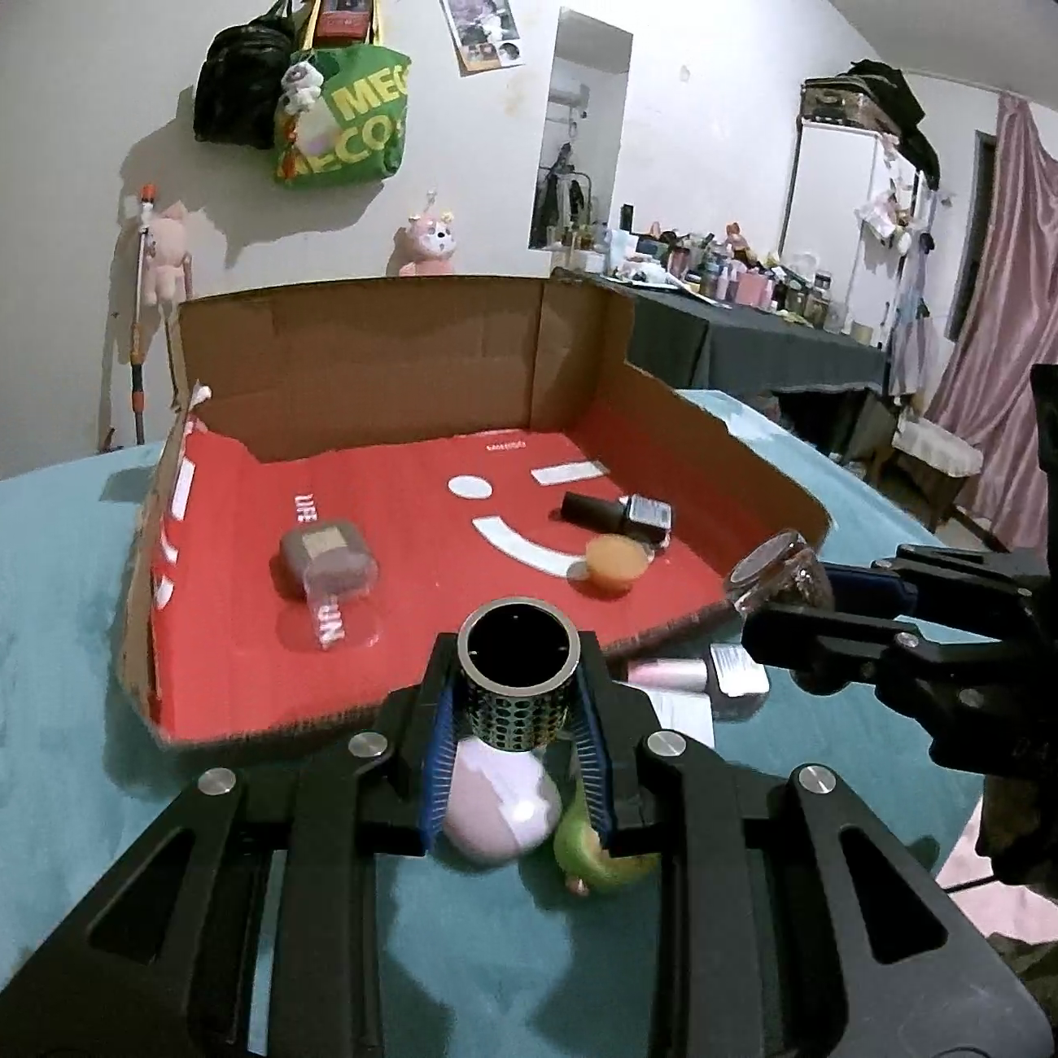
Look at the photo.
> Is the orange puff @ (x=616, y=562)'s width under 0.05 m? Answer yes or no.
Yes
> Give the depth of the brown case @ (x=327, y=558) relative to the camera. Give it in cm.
25.4 cm
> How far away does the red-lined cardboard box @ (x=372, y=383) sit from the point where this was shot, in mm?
368 mm
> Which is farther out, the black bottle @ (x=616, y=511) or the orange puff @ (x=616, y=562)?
The black bottle
